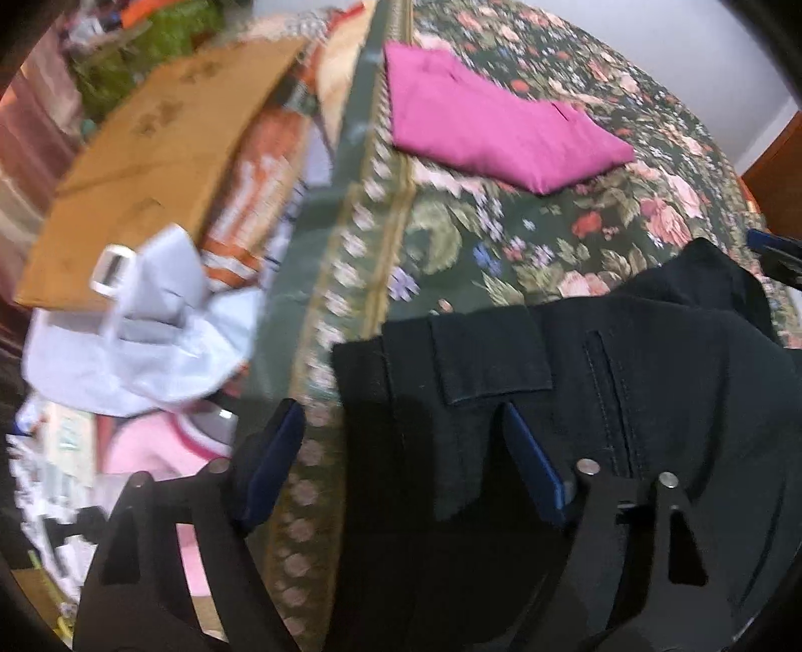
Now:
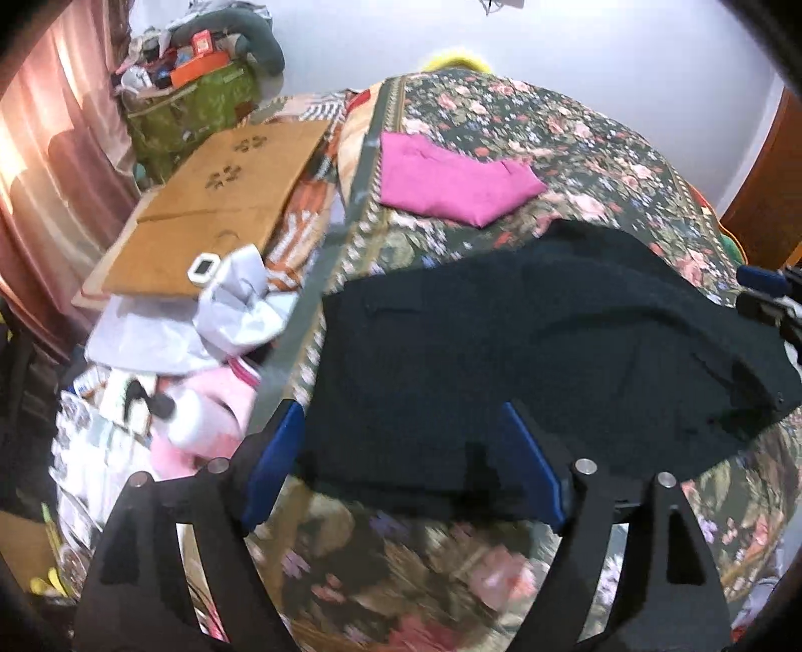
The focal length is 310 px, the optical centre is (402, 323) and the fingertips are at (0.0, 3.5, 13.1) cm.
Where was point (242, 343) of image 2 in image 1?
[176, 398]
